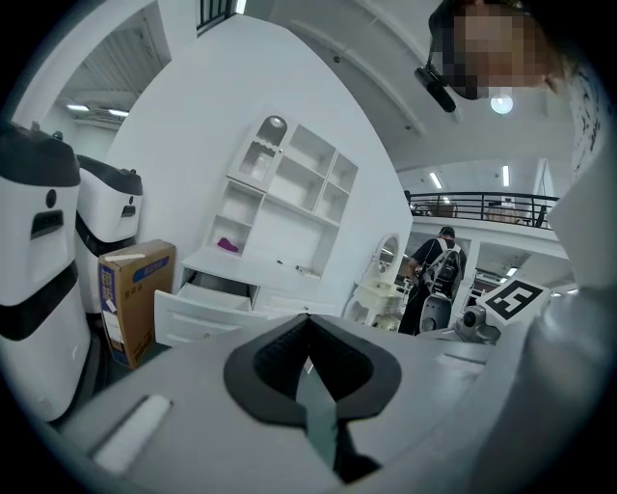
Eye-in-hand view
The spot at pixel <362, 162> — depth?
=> From the viewpoint of this photo, the spot at pixel <362, 162> is 5.3ft away.
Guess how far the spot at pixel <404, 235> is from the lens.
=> From where the picture was taken, the spot at pixel <404, 235> is about 7.4ft away.
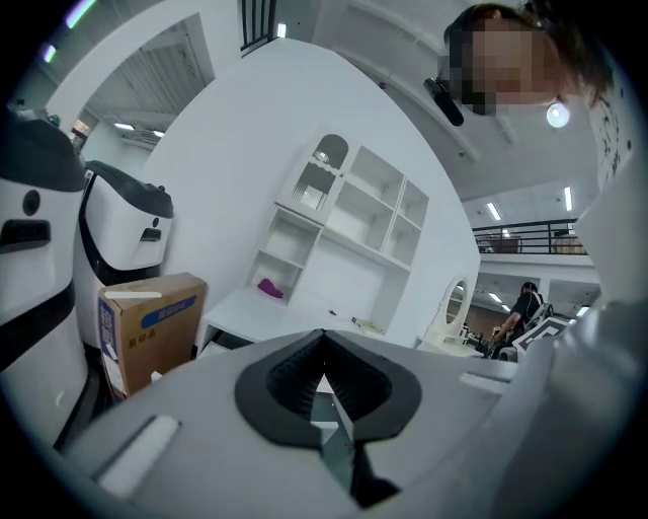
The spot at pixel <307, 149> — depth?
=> From the viewpoint of this photo, the spot at pixel <307, 149> is 2.6ft away.
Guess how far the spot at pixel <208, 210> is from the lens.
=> From where the picture was taken, the spot at pixel <208, 210> is about 2.9ft away.
